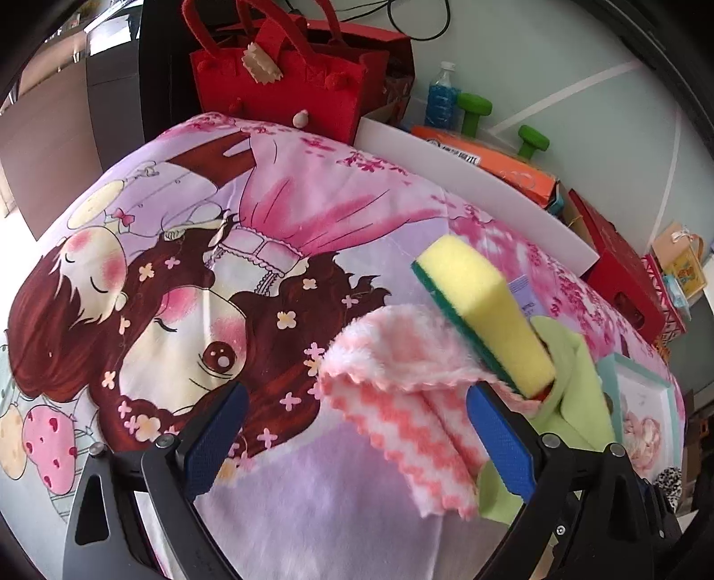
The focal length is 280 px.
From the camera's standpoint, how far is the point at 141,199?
165 millimetres

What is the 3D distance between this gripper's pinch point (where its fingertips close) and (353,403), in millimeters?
14

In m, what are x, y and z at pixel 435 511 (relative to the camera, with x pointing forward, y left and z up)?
(0.110, -0.042, -0.107)

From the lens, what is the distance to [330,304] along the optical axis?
0.177 metres

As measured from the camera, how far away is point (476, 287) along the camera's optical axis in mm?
103

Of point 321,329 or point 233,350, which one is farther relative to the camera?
point 321,329

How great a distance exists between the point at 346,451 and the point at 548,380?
117mm

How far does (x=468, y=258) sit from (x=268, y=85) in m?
0.378

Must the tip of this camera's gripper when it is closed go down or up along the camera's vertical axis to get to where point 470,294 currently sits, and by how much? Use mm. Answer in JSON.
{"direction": "up", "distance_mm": 40}

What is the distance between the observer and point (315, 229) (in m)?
0.210

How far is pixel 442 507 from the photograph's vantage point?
0.109 m

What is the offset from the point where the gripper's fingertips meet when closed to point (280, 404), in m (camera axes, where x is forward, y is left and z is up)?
(0.005, 0.040, -0.017)

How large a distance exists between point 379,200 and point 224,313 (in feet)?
0.592

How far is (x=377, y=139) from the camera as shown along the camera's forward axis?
0.319 metres

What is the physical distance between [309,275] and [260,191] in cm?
10.3

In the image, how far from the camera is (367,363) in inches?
4.38

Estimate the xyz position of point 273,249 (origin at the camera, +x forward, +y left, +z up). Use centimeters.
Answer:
(18.9, 5.9, 4.1)

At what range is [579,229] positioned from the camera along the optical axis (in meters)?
0.361

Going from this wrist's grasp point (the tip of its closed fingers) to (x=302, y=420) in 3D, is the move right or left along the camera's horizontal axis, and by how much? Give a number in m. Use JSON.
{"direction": "left", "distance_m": 0.028}

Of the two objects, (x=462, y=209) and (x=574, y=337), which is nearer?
(x=574, y=337)

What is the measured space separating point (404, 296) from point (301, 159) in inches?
7.54

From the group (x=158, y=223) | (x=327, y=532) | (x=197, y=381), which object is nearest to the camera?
(x=327, y=532)

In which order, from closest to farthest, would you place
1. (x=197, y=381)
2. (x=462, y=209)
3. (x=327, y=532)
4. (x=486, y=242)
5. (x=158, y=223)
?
(x=327, y=532) < (x=197, y=381) < (x=158, y=223) < (x=486, y=242) < (x=462, y=209)

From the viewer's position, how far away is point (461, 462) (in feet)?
0.385

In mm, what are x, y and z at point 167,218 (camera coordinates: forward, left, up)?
(169, 147, 69)

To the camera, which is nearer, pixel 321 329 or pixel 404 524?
pixel 404 524
